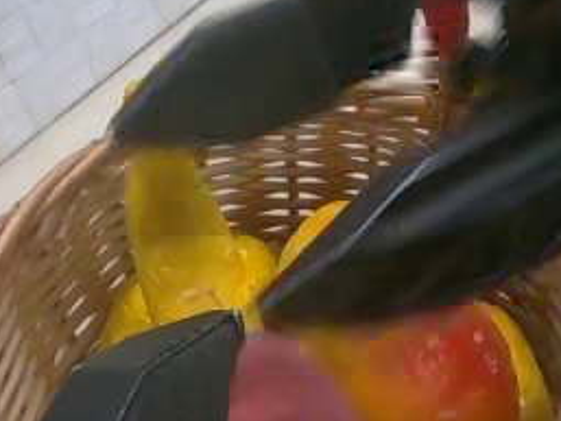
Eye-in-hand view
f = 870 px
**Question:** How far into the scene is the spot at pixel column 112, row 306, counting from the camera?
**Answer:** 33.1 centimeters

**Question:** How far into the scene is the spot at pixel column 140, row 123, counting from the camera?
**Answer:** 19.6 centimeters

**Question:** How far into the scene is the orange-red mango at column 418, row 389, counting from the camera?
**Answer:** 22.6 centimeters

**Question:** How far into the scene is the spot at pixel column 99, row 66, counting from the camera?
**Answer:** 56.4 centimeters

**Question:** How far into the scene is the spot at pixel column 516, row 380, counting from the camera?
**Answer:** 23.9 centimeters

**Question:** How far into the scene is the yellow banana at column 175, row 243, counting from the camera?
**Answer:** 29.2 centimeters

